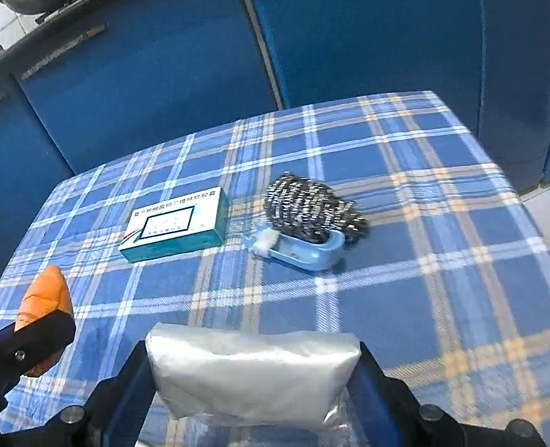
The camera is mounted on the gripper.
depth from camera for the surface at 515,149 0.757 m
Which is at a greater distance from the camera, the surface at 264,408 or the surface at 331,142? the surface at 331,142
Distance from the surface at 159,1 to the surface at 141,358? 0.489 m
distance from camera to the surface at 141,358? 0.096 m
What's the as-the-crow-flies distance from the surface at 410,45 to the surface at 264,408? 0.631 m
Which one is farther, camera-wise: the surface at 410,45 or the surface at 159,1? the surface at 410,45
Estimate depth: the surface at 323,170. 0.291 m
